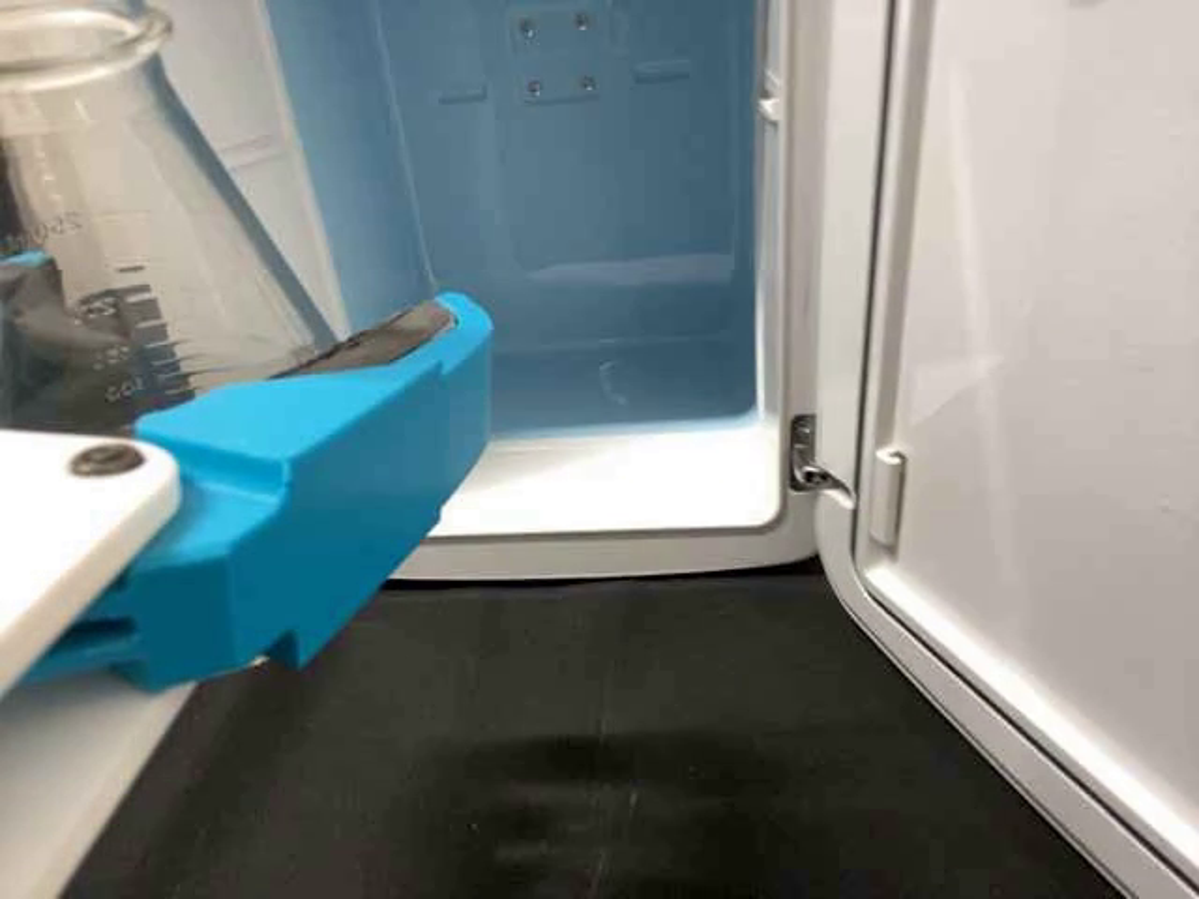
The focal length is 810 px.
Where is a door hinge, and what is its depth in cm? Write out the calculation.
Position in the image: (810, 478)
Edge pixels: (792, 420), (816, 489)
Apparent size = √((816 - 792)² + (489 - 420)²) = 73 px
Physical size ≈ 2.8 cm
Distance = focal length × physical size / apparent size = 810 × 2.8 / 73 = 31.1 cm
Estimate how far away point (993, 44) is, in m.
0.197
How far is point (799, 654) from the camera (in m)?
0.312
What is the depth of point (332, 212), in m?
0.406
